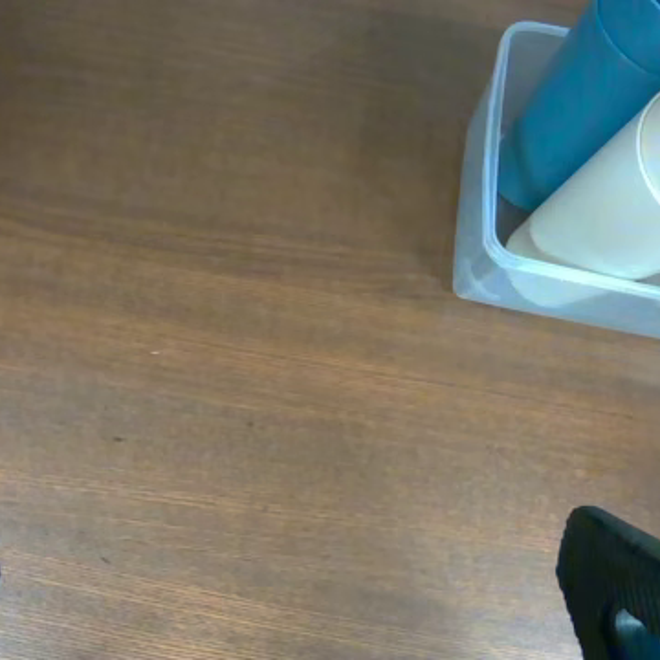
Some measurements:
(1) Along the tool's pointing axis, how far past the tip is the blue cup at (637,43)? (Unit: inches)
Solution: ~10.4 in
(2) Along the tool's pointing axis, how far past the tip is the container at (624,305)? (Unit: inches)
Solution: ~11.3 in
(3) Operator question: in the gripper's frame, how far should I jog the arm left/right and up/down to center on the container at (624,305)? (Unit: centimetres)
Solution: Right: 22.6 cm, down: 8.4 cm
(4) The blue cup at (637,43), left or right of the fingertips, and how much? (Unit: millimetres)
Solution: Right: 181 mm
